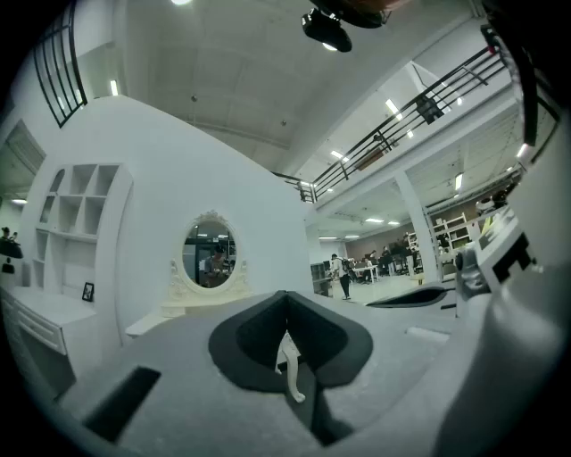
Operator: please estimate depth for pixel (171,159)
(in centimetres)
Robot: That's 102.6 cm.
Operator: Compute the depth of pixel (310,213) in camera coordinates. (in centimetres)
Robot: Around 456.5 cm.
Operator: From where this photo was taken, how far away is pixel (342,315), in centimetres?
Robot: 6.6 cm.
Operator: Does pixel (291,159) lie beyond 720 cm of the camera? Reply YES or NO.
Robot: NO
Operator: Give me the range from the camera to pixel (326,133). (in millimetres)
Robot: About 3780 mm from the camera.
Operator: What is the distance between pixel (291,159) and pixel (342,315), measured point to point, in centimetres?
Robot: They're about 610.9 cm apart.
